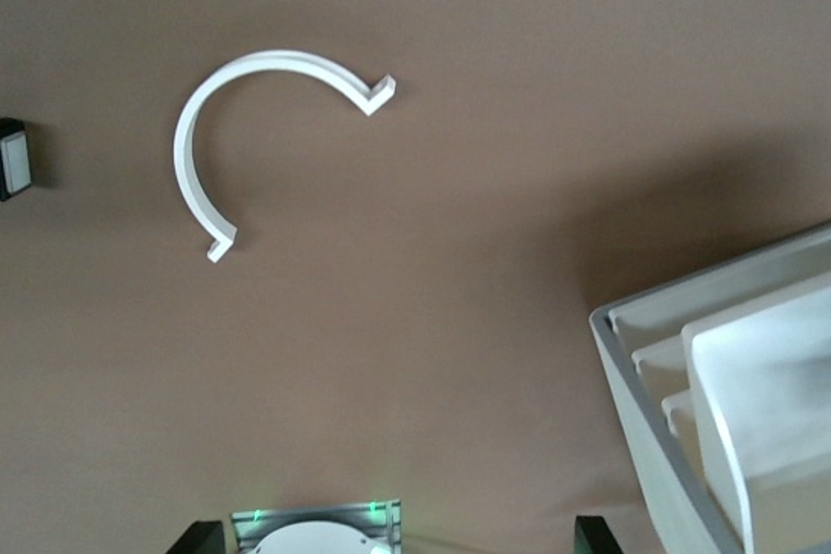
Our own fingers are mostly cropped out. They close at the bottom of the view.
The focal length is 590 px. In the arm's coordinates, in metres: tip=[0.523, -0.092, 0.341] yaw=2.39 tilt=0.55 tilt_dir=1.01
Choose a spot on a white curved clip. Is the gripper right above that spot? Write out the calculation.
White curved clip: at (369, 99)
Going straight down, the gripper lands at: (371, 123)
Error right in the image ≈ 0.000 m
Error up in the image ≈ 0.023 m
Image right, in the arm's axes = (cos(yaw), sin(yaw)) = (cos(2.39), sin(2.39)) = (-0.731, 0.683)
Image up, in the arm's axes = (-sin(yaw), cos(yaw)) = (-0.683, -0.731)
Move = error right · image right + error up · image up = 0.000 · (-0.731, 0.683) + 0.023 · (-0.683, -0.731) = (-0.016, -0.017) m
Target = tip + move = (0.523, -0.092) + (-0.016, -0.017) = (0.507, -0.109) m
Length of the move = √((-0.016)² + (-0.017)²) = 0.023 m
Lined up (within 0.02 m)? 0.023 ≥ 0.02, so no
